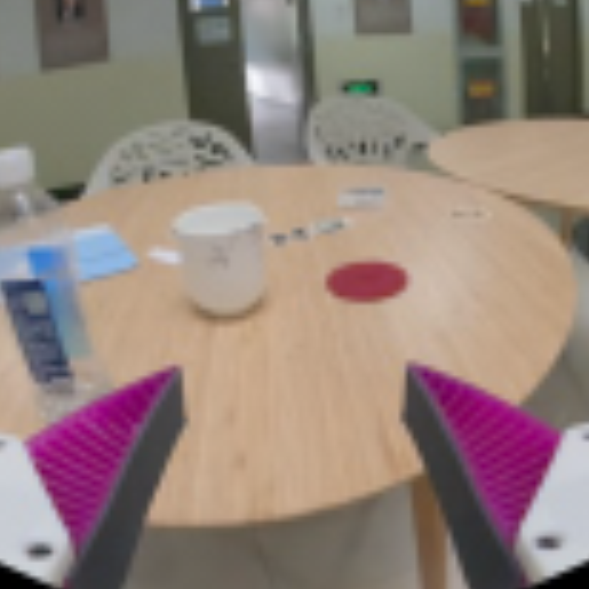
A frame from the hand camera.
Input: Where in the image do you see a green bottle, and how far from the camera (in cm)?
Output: I can't answer that: there isn't a green bottle in the photo.
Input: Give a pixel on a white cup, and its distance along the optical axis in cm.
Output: (225, 260), 46.8 cm
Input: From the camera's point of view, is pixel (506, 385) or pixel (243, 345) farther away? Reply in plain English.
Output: The more distant is pixel (243, 345).
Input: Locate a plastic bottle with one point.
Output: (14, 185)
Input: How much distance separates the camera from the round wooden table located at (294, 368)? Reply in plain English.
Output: That's 42.8 cm.
